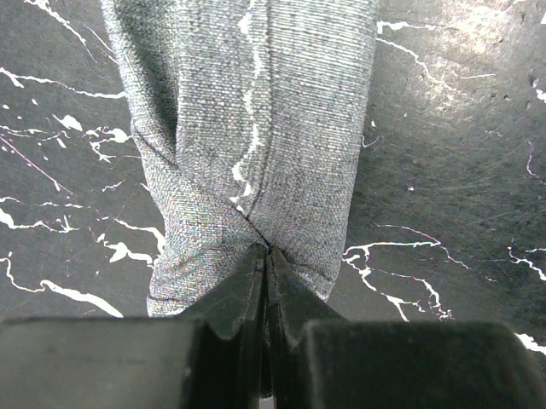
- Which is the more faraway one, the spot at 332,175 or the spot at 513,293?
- The spot at 513,293
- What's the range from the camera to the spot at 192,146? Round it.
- 12 cm
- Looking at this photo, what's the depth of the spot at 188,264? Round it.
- 13 cm
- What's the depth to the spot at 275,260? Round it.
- 12 cm
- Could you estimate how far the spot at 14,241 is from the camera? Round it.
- 18 cm
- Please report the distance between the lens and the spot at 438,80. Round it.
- 13 cm
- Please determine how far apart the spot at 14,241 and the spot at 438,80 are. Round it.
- 21 cm
